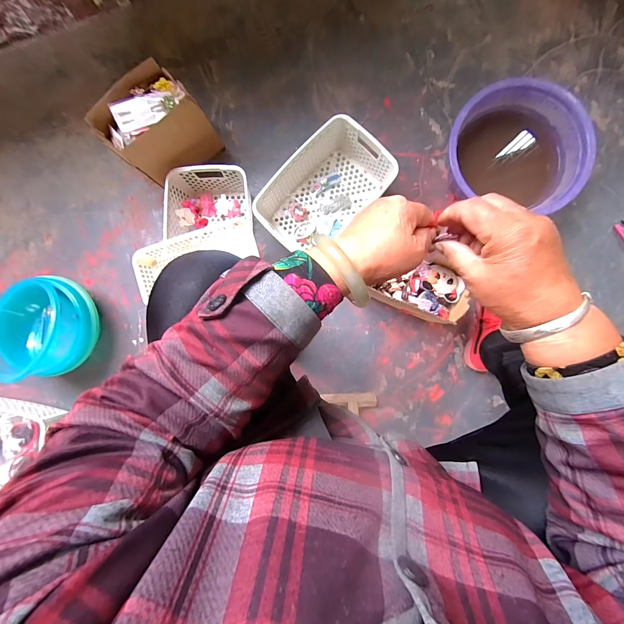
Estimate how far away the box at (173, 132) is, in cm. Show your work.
Edge pixels: (123, 75), (207, 162)
Real size ≈ 27.7 cm
Size in the image = √((207 - 123)² + (162 - 75)²) = 121 px
Focal length ≈ 290 px
Distance = focal length × real size / size in the image = 290 × 27.7 / 121 = 66.4 cm
